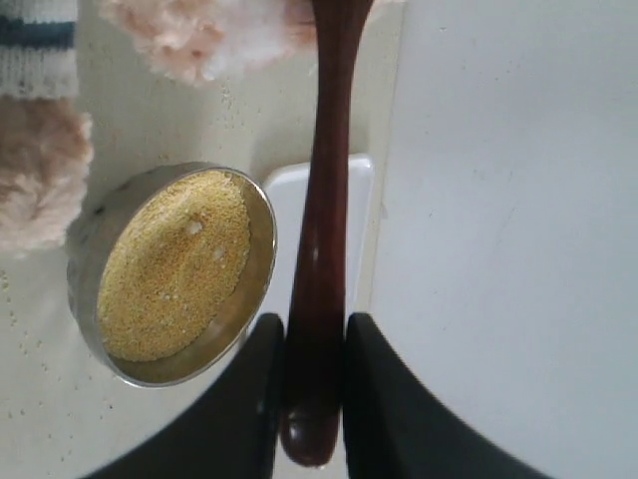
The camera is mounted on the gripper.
> Ignore everything else; how wide is the steel bowl near 94,235?
13.6 cm
> Seen from the camera, which is farther off, the wooden spoon near 311,398 or the steel bowl near 94,235?
the steel bowl
